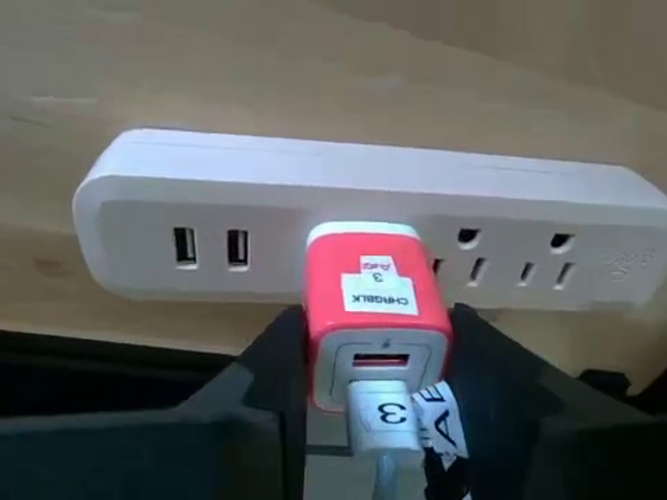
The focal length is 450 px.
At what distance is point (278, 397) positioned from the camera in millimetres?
67

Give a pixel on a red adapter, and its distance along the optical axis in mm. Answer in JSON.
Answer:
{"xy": [373, 318], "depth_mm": 88}

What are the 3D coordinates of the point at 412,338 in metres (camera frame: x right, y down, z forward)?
(0.016, 0.018, 0.090)

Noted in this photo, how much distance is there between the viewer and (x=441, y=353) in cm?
9.3

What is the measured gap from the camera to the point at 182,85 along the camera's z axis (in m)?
0.13

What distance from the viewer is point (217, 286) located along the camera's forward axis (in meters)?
0.12

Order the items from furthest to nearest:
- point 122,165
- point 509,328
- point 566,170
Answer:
1. point 509,328
2. point 566,170
3. point 122,165

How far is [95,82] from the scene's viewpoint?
12.7 cm

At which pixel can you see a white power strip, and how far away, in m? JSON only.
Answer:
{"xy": [177, 209], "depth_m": 0.106}

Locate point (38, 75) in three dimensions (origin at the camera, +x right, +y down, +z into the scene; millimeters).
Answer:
(-81, -48, 126)

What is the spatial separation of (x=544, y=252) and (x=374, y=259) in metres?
0.05

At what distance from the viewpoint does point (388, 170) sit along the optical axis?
4.66 inches

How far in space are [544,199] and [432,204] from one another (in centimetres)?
3.0

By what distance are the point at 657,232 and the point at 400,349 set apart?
86 mm

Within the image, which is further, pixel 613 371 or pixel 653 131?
pixel 613 371

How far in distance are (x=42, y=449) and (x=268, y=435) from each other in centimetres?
3.1

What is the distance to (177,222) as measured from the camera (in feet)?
0.35

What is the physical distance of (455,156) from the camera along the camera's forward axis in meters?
0.13

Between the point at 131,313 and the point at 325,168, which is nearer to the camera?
the point at 325,168
